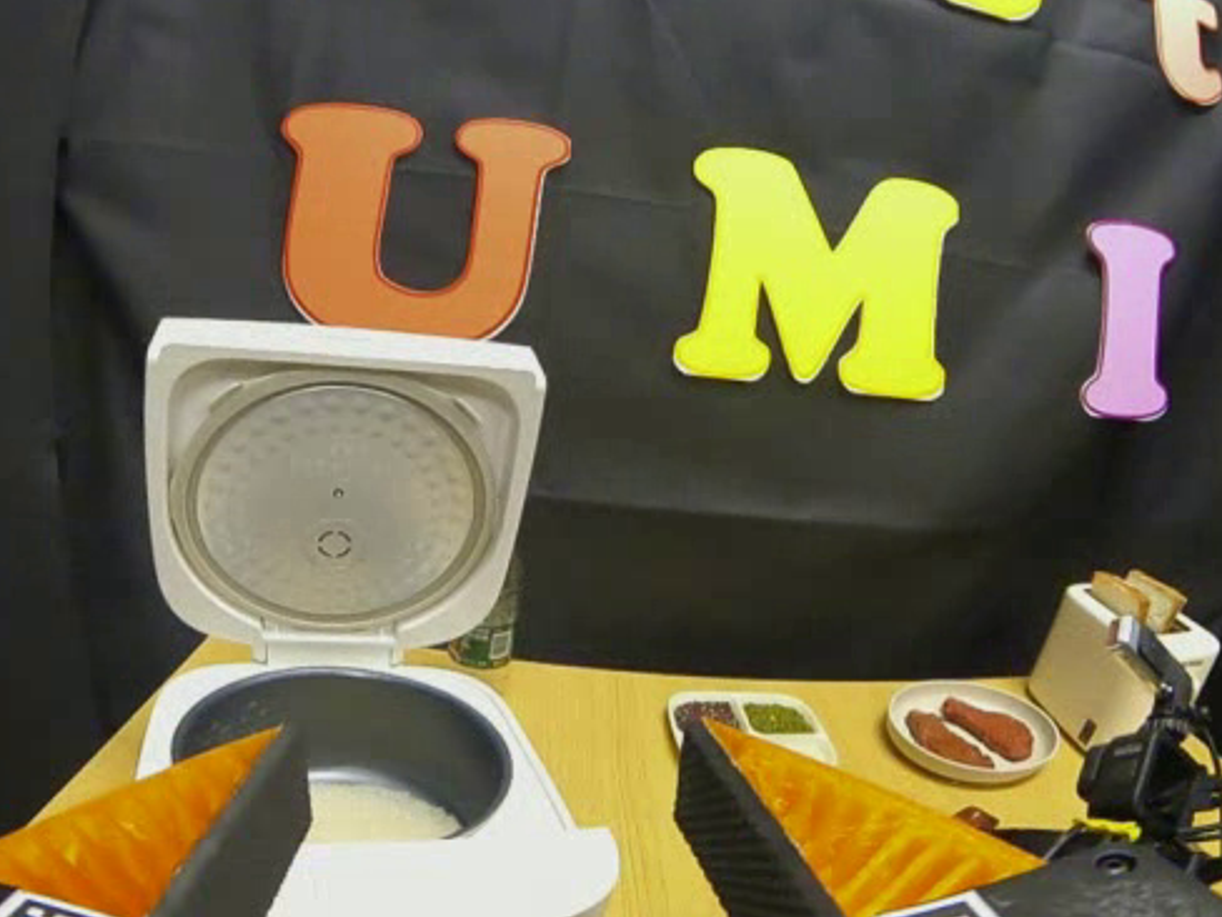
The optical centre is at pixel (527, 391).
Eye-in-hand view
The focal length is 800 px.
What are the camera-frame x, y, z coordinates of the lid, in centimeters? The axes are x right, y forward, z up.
(-10.8, 43.3, -2.8)
